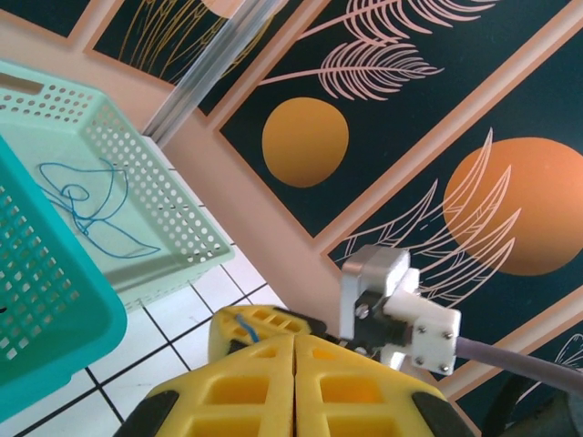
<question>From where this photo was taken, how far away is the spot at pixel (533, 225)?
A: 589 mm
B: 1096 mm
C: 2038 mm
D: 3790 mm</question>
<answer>A</answer>
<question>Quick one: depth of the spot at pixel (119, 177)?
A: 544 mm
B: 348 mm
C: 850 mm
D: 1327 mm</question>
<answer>A</answer>
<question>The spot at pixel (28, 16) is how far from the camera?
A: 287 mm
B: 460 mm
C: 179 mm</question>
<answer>B</answer>
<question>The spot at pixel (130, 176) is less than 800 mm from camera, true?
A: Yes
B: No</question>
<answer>A</answer>
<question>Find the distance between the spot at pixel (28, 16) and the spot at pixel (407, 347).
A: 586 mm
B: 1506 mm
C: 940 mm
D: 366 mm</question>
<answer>A</answer>
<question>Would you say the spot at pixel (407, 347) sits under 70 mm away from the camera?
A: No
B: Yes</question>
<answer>A</answer>
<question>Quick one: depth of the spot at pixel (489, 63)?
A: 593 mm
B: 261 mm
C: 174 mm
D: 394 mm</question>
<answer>A</answer>
